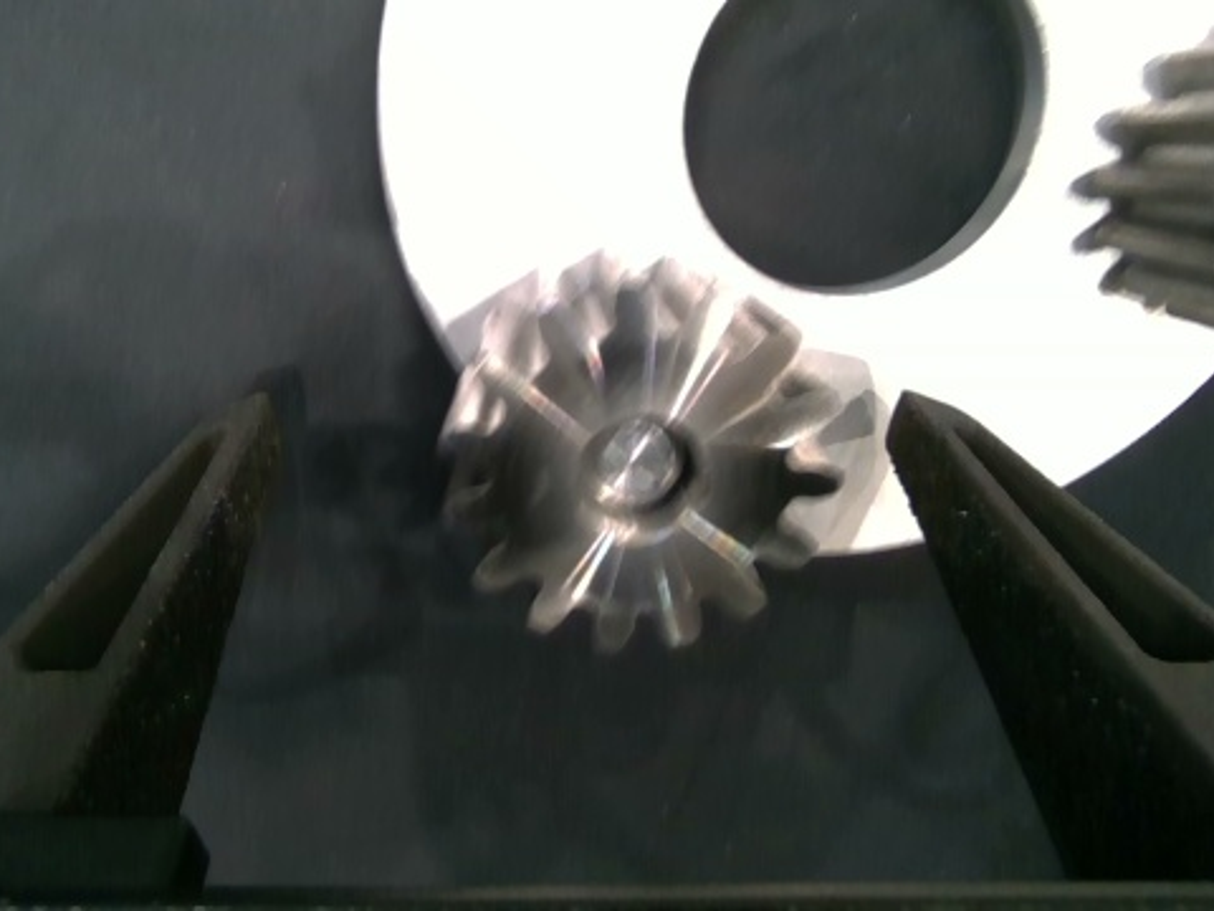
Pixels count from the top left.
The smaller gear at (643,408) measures 0.044 m across.
